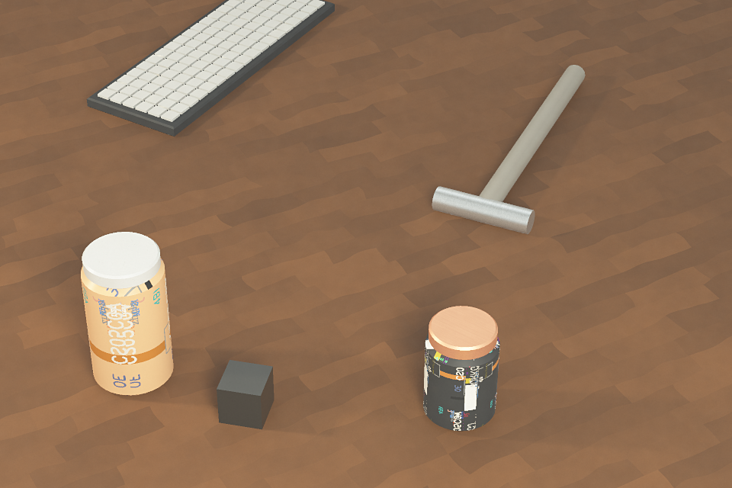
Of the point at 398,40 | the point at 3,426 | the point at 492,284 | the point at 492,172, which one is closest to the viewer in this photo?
the point at 3,426

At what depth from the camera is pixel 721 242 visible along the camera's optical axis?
175.2 centimetres

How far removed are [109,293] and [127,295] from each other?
0.055ft

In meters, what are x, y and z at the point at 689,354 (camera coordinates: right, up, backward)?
(0.319, -0.109, -1.602)

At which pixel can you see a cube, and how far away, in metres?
[245, 394], 1.493 metres

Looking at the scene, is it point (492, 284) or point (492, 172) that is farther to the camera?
point (492, 172)

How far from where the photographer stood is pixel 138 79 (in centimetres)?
198.6

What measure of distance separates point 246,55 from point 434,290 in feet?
1.655

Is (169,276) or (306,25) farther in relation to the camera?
(306,25)

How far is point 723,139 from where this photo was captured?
191.5 centimetres

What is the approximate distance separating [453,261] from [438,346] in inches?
10.75

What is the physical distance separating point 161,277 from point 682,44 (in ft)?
2.930

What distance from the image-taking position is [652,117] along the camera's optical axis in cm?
195.2

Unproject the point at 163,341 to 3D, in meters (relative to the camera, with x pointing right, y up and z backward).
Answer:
(-0.191, -0.092, -1.531)

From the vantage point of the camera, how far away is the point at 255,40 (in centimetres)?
206.4

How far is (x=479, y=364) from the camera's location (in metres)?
1.462

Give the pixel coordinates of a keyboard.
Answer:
(207,62)

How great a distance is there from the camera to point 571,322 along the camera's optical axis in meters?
1.641

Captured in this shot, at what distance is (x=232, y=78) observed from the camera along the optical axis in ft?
6.543
